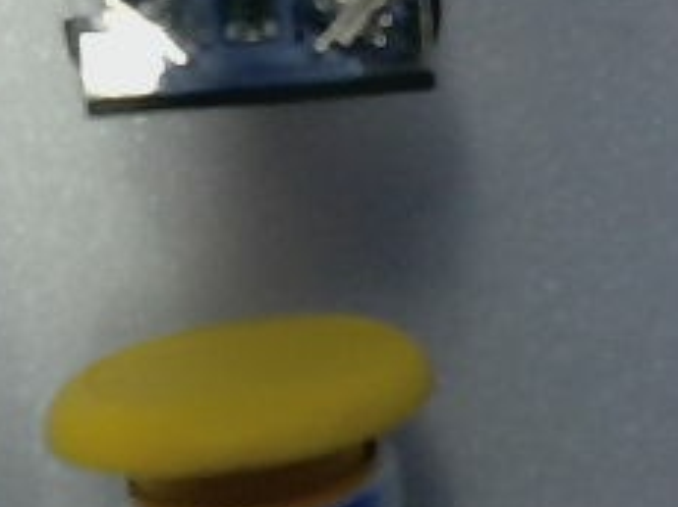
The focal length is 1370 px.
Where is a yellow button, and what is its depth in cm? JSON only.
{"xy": [225, 399], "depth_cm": 13.4}
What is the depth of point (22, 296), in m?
0.157
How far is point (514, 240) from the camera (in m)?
0.156
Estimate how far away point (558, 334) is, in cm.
15.6
